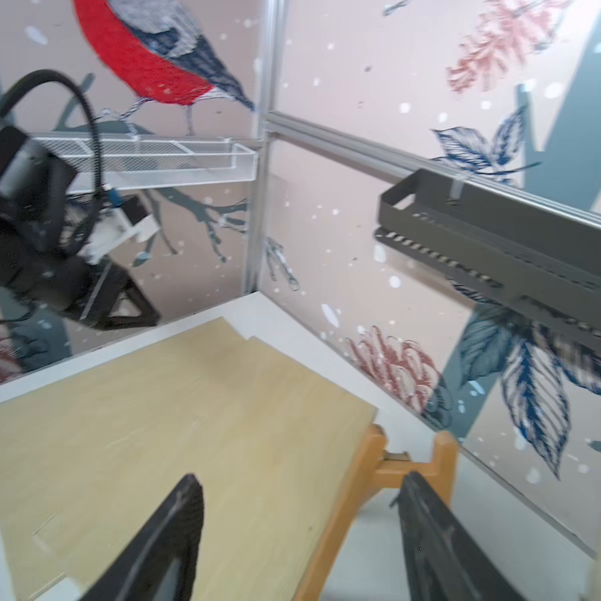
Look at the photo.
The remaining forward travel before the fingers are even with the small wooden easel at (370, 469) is 5.8 inches.
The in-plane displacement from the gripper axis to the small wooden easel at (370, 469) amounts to 2.4 inches to the right and 7.0 inches down.
